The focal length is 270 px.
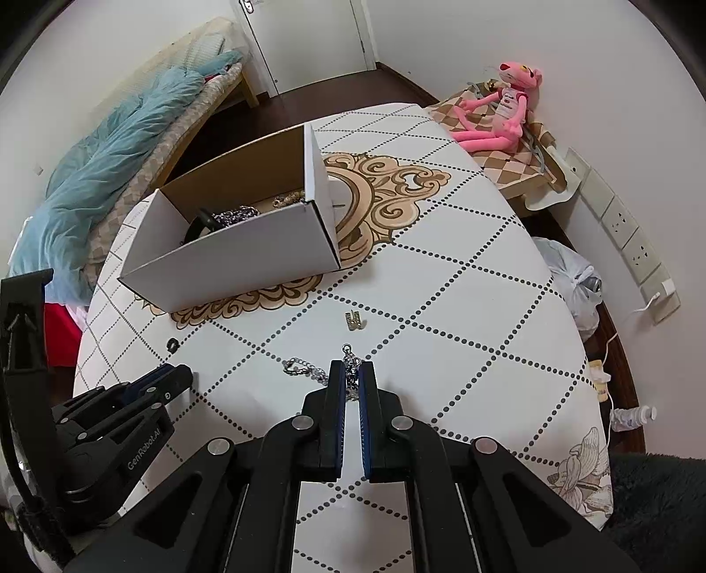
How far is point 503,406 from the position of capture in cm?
13.6

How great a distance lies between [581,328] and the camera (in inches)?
16.95

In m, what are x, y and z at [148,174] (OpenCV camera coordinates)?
(-0.577, -0.358, 0.552)

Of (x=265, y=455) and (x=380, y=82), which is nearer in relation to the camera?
(x=265, y=455)

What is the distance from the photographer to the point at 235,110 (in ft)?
5.847

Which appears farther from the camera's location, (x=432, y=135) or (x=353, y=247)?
(x=432, y=135)

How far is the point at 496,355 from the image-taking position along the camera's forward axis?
151 millimetres

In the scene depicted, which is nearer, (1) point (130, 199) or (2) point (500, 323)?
(2) point (500, 323)

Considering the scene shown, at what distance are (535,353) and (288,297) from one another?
7.11 inches

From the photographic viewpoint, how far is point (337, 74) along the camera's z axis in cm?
170.5

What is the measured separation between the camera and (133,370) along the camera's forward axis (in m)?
0.204

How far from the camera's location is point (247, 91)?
1.570 metres

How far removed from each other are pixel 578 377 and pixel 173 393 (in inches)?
10.96

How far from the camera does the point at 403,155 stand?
0.262 meters

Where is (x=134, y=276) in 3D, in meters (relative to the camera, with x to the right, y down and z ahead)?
(-0.172, -0.019, 0.166)

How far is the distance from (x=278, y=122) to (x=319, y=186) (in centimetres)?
166.0

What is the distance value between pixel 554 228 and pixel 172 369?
87.2cm

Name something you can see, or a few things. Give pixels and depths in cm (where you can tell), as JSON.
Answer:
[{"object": "pink plush toy", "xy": [503, 110], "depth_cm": 49.2}, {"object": "box", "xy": [230, 265], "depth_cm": 18.0}, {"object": "silver chain", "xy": [305, 368]}]
